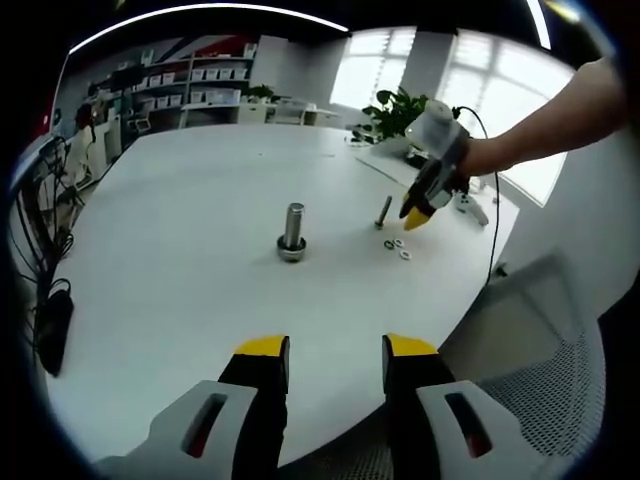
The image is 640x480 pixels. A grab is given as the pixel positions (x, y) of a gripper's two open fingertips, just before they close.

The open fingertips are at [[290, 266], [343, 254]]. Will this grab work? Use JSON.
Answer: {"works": false, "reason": "misses"}

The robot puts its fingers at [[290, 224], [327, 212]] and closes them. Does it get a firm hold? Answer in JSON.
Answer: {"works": false, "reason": "finger_hits_object"}

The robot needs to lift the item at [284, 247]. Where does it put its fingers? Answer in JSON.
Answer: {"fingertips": [[269, 233], [316, 229]]}

